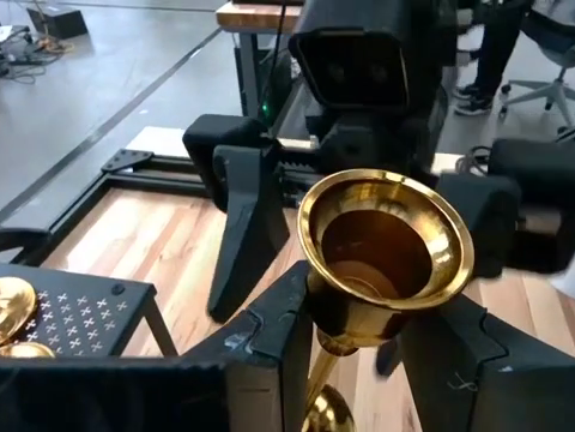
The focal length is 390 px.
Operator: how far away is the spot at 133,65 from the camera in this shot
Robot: 11.0 feet
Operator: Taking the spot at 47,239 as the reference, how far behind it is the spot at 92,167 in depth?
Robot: 5.6 feet
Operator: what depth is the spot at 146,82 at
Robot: 10.1 feet
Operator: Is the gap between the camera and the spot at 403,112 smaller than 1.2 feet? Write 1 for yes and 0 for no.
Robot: 1
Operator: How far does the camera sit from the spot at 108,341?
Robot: 0.9 feet
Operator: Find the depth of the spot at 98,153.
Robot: 7.6 feet
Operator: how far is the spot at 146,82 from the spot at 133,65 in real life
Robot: 1.3 feet
